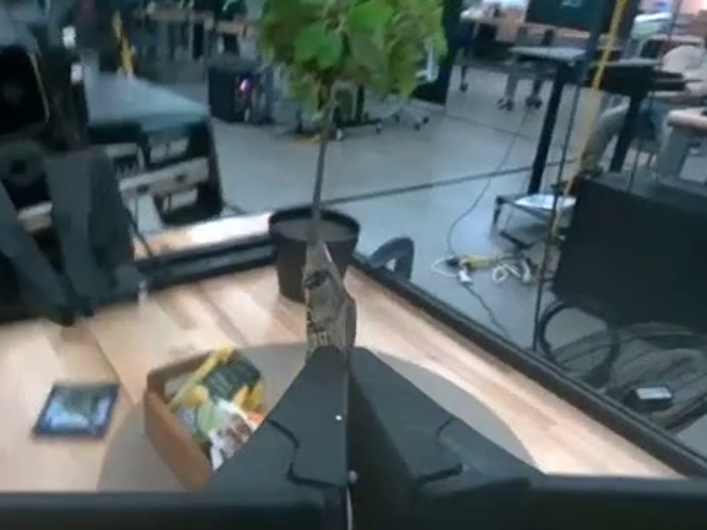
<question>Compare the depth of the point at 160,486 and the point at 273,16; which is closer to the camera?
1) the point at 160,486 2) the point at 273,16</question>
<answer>1) the point at 160,486</answer>
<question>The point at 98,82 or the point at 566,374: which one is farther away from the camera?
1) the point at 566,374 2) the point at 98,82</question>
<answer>2) the point at 98,82</answer>
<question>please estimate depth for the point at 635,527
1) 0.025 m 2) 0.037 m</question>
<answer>2) 0.037 m</answer>
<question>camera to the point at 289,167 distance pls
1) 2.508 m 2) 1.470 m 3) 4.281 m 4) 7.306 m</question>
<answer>3) 4.281 m</answer>
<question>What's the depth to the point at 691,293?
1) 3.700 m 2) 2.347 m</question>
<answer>2) 2.347 m</answer>
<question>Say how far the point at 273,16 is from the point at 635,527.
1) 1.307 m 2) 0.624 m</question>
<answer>2) 0.624 m</answer>
